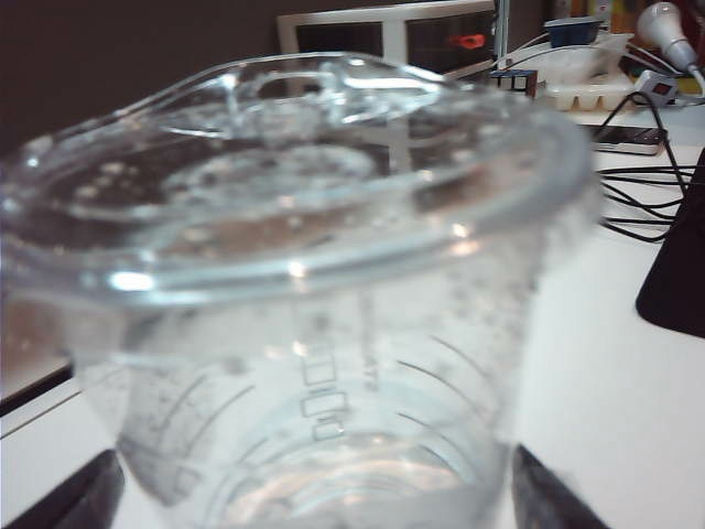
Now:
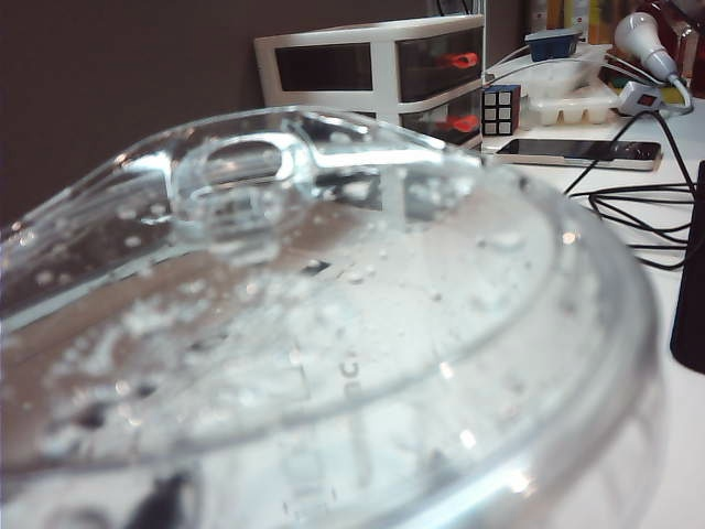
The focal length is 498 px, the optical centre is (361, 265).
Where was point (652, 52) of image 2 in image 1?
[673, 42]
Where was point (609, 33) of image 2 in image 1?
[632, 23]
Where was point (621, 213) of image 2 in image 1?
[615, 191]
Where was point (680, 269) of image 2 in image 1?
[661, 241]
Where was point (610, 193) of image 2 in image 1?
[610, 173]
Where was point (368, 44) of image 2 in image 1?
[380, 23]
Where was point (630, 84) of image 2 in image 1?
[646, 72]
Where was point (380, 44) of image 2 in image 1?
[391, 23]
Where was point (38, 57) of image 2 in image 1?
[81, 27]
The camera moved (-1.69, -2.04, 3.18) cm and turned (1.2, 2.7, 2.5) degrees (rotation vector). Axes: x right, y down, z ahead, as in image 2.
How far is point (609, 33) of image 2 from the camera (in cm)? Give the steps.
Same point in image 1: (632, 23)
Lens distortion: small
Corrected for the turn = (632, 23) rotated by (-1.2, -2.7, -2.5) degrees = (590, 31)
Shift in x = 590 - 609 = -19 px
Pixels from centre = 590 - 361 = 229 px
Depth = (focal length * move right - pixels from centre * move ahead) / shift = (498 * (-1.69) - 229 * 3.18) / (-19) = (-841.62 - 728.22) / (-19) = -1569.84 / (-19) = 82.6 cm
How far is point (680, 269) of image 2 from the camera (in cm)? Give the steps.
Same point in image 1: (661, 241)
Lens distortion: small
Corrected for the turn = (661, 241) rotated by (-1.2, -2.7, -2.5) degrees = (629, 240)
Shift in x = 629 - 680 = -51 px
Pixels from centre = 629 - 361 = 268 px
Depth = (focal length * move right - pixels from centre * move ahead) / shift = (498 * (-1.69) - 268 * 3.18) / (-51) = (-841.62 - 852.24) / (-51) = -1693.86 / (-51) = 33.2 cm
